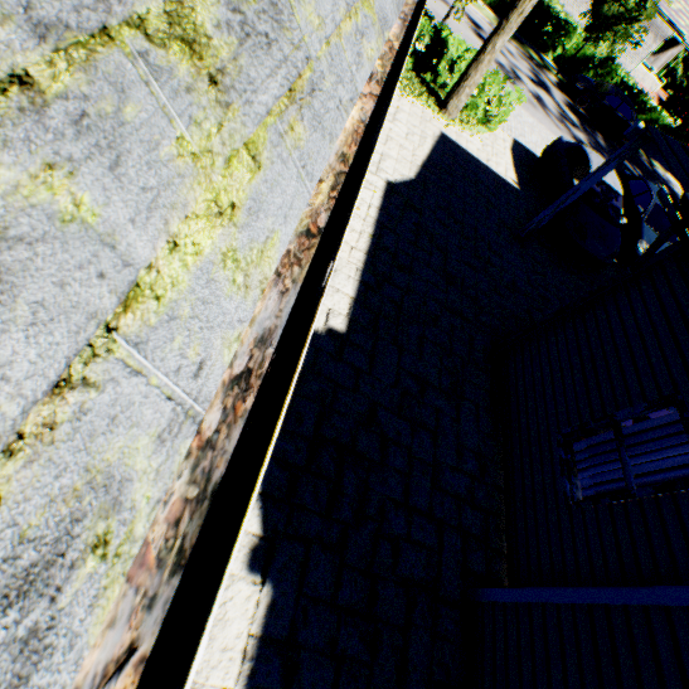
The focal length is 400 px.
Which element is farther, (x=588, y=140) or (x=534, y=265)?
(x=588, y=140)

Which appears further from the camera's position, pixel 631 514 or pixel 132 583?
pixel 631 514

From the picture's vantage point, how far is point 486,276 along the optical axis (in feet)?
28.1

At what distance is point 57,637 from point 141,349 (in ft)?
1.43

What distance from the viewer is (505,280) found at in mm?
8892

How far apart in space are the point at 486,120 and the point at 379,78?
1248 cm

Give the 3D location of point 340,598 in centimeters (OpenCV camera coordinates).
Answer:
(-3, 257, 421)

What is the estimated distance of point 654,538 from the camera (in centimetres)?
406

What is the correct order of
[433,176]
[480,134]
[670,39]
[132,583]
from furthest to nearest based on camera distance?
[670,39], [480,134], [433,176], [132,583]

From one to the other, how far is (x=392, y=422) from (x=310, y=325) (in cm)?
447

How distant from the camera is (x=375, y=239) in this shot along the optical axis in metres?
7.23

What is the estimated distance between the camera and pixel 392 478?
16.9 feet

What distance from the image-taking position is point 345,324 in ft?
19.5

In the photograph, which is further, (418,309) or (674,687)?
(418,309)

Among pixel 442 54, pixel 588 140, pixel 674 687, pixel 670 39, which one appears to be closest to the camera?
pixel 674 687

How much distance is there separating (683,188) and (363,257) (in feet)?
17.1

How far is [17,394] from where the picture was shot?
56 cm

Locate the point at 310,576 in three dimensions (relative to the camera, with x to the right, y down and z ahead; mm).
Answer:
(-338, 2315, 4166)

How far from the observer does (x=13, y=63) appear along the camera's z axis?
57 cm

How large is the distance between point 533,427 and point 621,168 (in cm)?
2081

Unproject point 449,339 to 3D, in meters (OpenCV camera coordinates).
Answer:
(1.81, -0.10, 6.95)

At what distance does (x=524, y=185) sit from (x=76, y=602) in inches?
554

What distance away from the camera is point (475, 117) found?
1256cm
